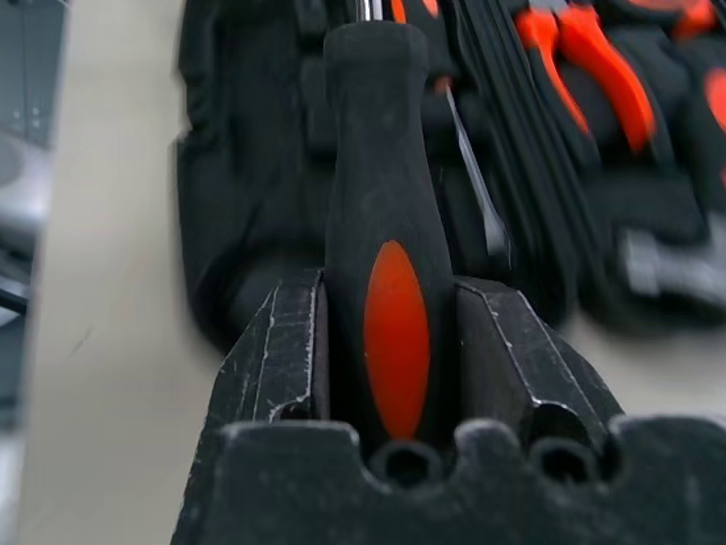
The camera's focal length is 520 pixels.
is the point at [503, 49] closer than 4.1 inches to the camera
No.
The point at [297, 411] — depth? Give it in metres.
Its depth is about 0.063 metres.
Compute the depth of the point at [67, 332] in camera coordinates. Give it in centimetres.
19.7 centimetres or so.
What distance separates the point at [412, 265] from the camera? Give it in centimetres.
Close to 9.3 centimetres.
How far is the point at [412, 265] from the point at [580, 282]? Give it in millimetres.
approx 128 millimetres
